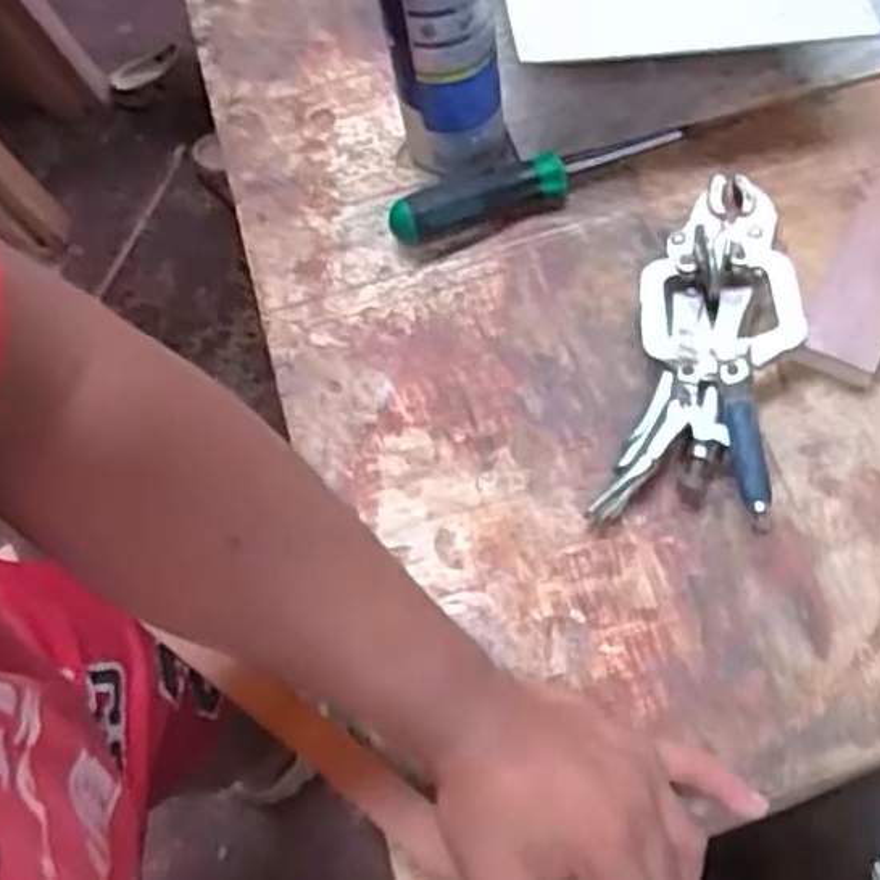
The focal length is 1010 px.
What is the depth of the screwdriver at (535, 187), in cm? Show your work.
Opposite edges: (388, 227), (684, 133)
True size across the line of sight ≈ 19.7 cm
Apparent size = sqrt((684 - 388)^2 + (227 - 133)^2) = 311 px
Depth = focal length * true size / apparent size = 1010 * 19.7 / 311 = 64.0 cm
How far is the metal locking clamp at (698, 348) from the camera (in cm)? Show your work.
Opposite edges: (746, 177), (592, 522)
True size across the line of sight ≈ 21.5 cm
Apparent size = sqrt((746 - 592)^2 + (522 - 177)^2) = 378 px
Depth = focal length * true size / apparent size = 1010 * 21.5 / 378 = 57.4 cm
